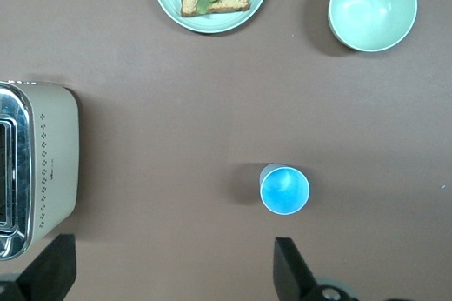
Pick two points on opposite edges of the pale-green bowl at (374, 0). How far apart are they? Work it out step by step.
True size ≈ 13.5 cm
Edges: (329, 7), (416, 7)
Apparent size = 416 - 329 = 87 px
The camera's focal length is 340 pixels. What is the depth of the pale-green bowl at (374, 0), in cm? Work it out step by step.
Distance from the camera = focal length * true size / apparent size = 340 * 13.5 / 87 = 52.8 cm
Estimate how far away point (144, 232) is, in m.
0.638
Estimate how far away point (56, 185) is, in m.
0.527
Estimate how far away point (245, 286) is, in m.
0.637
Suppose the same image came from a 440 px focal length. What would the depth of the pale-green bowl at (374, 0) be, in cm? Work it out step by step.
Distance from the camera = focal length * true size / apparent size = 440 * 13.5 / 87 = 68.3 cm
